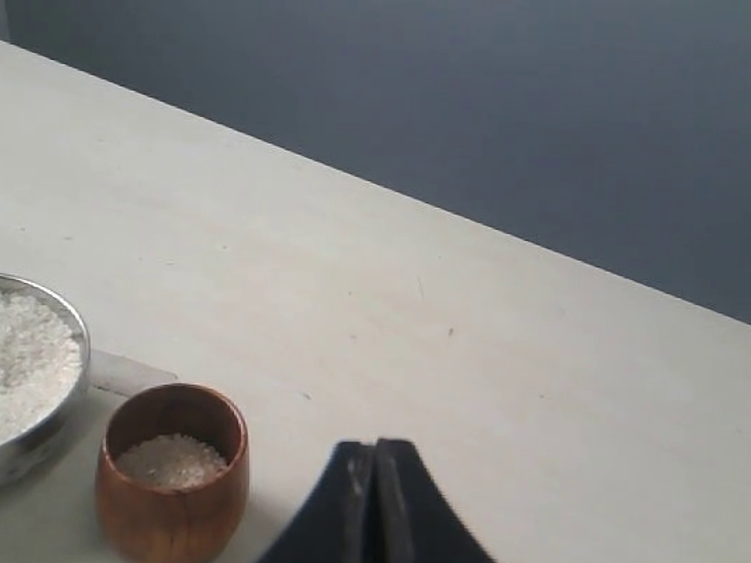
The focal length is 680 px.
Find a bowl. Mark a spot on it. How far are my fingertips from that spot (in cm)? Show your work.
Where the fingertips would meet: at (376, 488), depth ≈ 12.0 cm
Bowl: at (160, 528), depth ≈ 31.4 cm
Ahead = object depth - fingertip depth = 31.4 - 12.0 = 19.4 cm
Right of the fingertips ≈ -9.9 cm
Down from the fingertips ≈ 6.9 cm
Distance = √(ahead² + right² + down²) = √(19.4² + (-9.9)² + 6.9²) = 22.8 cm
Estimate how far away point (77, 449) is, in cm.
39.8
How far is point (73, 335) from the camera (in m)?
0.393
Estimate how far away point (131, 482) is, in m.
0.302
